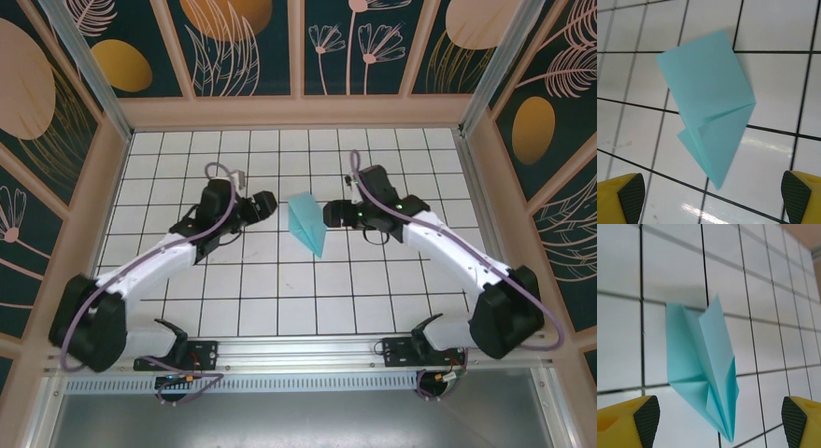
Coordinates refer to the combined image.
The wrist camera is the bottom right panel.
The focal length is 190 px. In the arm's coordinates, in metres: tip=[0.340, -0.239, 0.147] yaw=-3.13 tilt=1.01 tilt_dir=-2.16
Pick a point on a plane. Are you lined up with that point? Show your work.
Plane: pixel (702, 373)
Going straight down, the gripper lands at: (632, 399)
Gap right in the picture: about 0.086 m
Gap up in the picture: about 0.034 m
Picture right, in the arm's axes = (cos(yaw), sin(yaw)) = (cos(-3.13), sin(-3.13)) = (-1.000, -0.012)
Picture up, in the arm's axes = (-sin(yaw), cos(yaw)) = (0.012, -1.000)
Move = gap right * picture right + gap up * picture up = 0.086 * (-1.000, -0.012) + 0.034 * (0.012, -1.000) = (-0.086, -0.035) m
Target = tip + move = (0.340, -0.239) + (-0.086, -0.035) = (0.254, -0.274) m
Length of the move = sqrt((-0.086)^2 + (-0.035)^2) = 0.093 m
Lined up (within 0.02 m)? 0.093 >= 0.02, so no
